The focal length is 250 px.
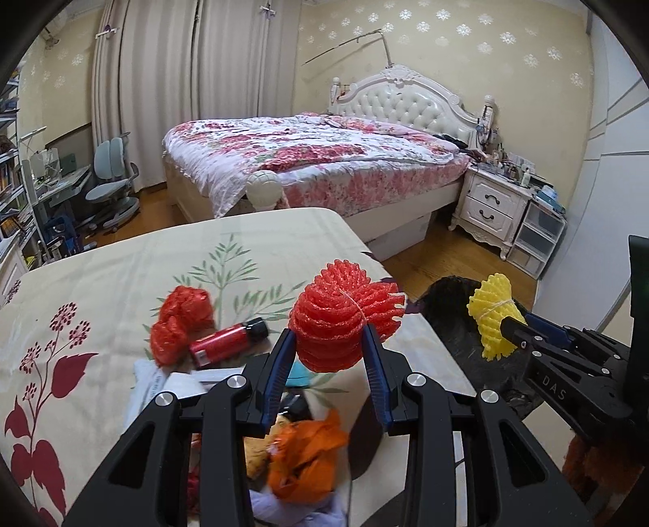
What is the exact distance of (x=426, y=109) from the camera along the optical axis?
1788 millimetres

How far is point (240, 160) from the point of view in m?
0.657

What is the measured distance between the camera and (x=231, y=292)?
256 millimetres

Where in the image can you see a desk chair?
(113, 183)

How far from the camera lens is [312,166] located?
2.380ft

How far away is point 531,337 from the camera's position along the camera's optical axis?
130mm

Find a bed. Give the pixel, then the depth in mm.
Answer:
(316, 158), 753 mm

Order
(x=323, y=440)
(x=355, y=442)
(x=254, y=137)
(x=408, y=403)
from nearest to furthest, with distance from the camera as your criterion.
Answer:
(x=408, y=403) → (x=323, y=440) → (x=355, y=442) → (x=254, y=137)

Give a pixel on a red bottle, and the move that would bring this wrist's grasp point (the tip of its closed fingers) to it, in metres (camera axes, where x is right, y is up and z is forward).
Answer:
[227, 341], offset (-0.079, -0.020, 0.053)

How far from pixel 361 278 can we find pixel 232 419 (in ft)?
0.354

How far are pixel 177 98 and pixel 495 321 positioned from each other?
3010 mm

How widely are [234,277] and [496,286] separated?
0.912 feet

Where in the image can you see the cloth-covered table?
(102, 284)

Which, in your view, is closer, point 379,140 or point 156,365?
point 156,365

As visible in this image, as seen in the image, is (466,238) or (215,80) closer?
(466,238)

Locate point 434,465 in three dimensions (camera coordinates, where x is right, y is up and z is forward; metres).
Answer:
(0.026, -0.046, 0.042)

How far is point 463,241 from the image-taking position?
5.597 feet

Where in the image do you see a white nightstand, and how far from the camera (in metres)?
[493,203], 1.449 metres

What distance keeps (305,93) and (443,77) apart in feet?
6.283

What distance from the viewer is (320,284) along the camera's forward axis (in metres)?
0.136

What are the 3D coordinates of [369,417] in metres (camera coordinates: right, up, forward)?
(0.033, -0.110, 0.165)

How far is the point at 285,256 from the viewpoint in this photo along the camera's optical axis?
314 mm

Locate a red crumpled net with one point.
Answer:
[179, 324]
